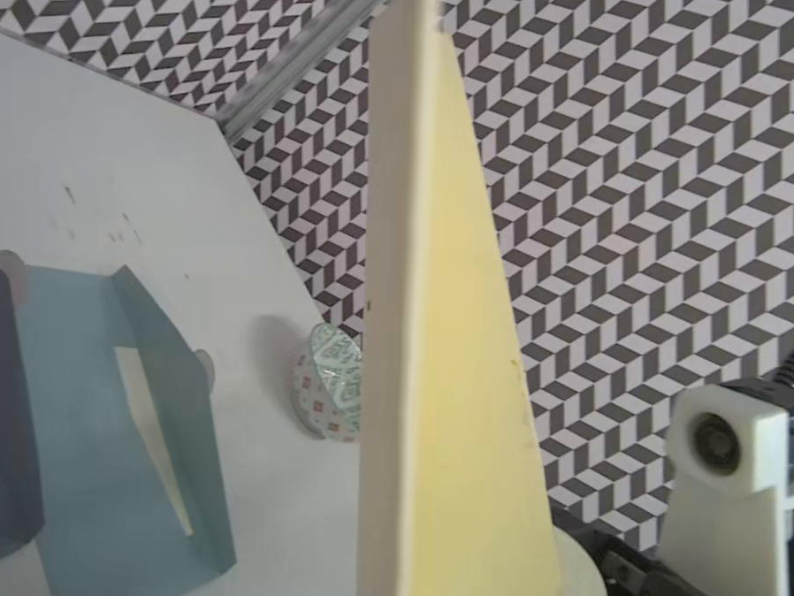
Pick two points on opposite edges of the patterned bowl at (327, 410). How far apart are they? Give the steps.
Actual size ≈ 10.8 cm
Opposite edges: (323, 436), (330, 324)
Size in the image = sqrt((330 - 323)^2 + (436 - 324)^2) = 112 px
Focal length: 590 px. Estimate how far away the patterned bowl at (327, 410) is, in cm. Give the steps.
Depth = focal length * actual size / size in the image = 590 * 10.8 / 112 = 56.9 cm
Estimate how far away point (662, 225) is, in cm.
65.0
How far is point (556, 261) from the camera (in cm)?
69.1
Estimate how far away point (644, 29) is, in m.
0.658
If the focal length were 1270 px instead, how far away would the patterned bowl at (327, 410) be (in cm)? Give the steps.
Depth = focal length * actual size / size in the image = 1270 * 10.8 / 112 = 122.5 cm
